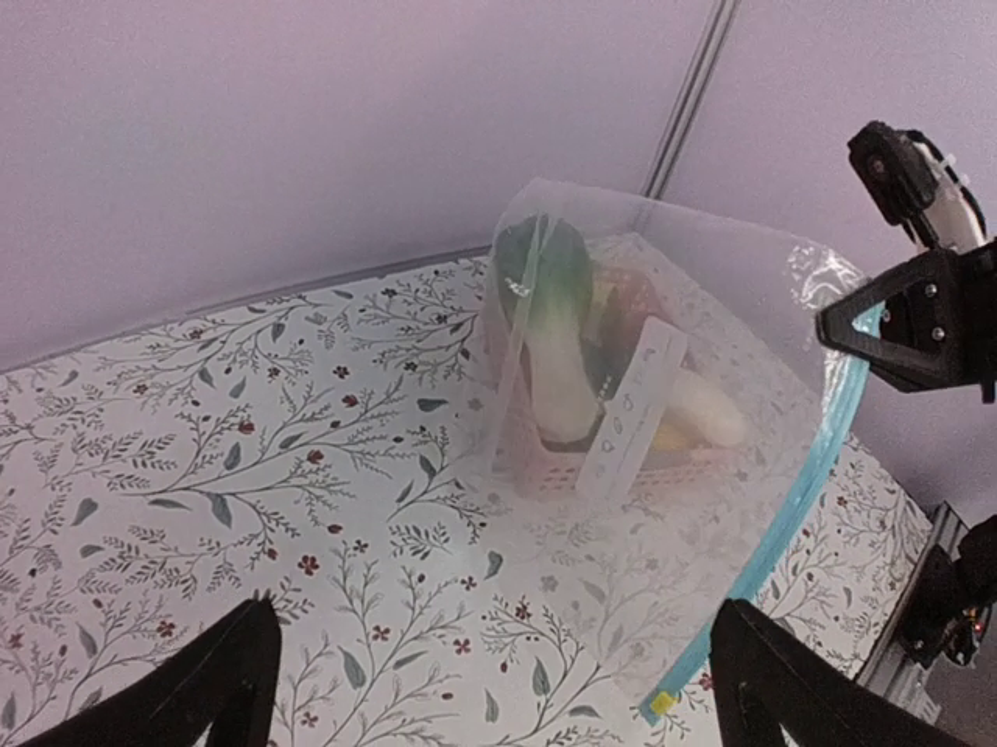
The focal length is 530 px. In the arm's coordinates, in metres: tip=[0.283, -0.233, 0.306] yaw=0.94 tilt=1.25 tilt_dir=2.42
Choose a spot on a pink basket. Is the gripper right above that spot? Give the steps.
Pink basket: pixel (541, 470)
Where the gripper would land: (390, 744)
Offset right in the image ≈ 0.100 m
Offset up in the image ≈ 0.216 m
Image right, in the arm's axes = (cos(yaw), sin(yaw)) = (cos(0.94), sin(0.94)) = (0.590, 0.808)
Image up, in the arm's axes = (-sin(yaw), cos(yaw)) = (-0.808, 0.590)
Move = offset right · image right + offset up · image up = 0.100 · (0.590, 0.808) + 0.216 · (-0.808, 0.590) = (-0.116, 0.208) m
New position = tip + move = (0.283, -0.233) + (-0.116, 0.208) = (0.167, -0.025) m
Distance to move = √((-0.116)² + 0.208²) = 0.238 m
Lined up (within 0.02 m)? 0.238 ≥ 0.02, so no
